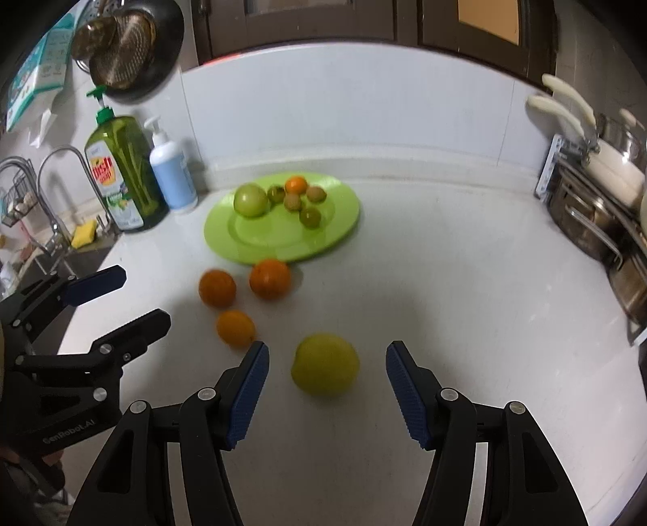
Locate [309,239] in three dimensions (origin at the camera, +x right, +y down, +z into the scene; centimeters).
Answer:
(-2.2, -4.7, 30.1)

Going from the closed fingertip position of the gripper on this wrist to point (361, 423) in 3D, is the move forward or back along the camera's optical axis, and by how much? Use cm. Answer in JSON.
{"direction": "forward", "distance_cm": 4.2}

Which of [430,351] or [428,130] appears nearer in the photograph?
[430,351]

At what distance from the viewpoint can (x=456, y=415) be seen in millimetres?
62

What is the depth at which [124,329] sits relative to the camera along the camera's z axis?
0.098 m

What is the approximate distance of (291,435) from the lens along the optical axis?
0.167 meters

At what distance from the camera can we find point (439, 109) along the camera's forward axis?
32.4 centimetres

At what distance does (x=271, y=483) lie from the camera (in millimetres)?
139

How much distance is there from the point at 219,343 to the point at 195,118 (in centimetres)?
38.9

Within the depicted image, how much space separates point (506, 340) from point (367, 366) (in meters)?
0.153

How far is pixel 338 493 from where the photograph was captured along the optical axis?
0.134 metres

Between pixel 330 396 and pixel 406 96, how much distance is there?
0.434 m

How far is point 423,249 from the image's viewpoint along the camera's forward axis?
29.7cm

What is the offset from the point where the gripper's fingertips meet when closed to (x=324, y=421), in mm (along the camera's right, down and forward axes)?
(-3, 76, 45)

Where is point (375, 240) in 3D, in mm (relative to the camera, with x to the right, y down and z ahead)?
(62, -47, 310)

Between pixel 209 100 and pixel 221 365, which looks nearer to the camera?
pixel 221 365

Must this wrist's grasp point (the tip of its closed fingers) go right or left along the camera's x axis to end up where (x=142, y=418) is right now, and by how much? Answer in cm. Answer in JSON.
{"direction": "left", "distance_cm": 6.0}

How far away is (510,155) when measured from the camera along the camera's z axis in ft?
1.198

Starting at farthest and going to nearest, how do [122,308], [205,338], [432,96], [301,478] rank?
[432,96] > [122,308] > [205,338] > [301,478]

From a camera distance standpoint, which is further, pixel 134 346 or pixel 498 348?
pixel 498 348

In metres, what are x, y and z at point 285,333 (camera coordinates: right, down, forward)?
(-0.039, 0.052, 0.230)

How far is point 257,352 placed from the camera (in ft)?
0.343

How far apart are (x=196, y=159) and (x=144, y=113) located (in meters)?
0.159

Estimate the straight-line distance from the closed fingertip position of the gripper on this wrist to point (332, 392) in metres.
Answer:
0.059

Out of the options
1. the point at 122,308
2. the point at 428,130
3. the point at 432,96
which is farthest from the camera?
the point at 428,130

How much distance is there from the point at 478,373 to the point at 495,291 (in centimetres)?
11.1

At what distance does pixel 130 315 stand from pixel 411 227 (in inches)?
15.69
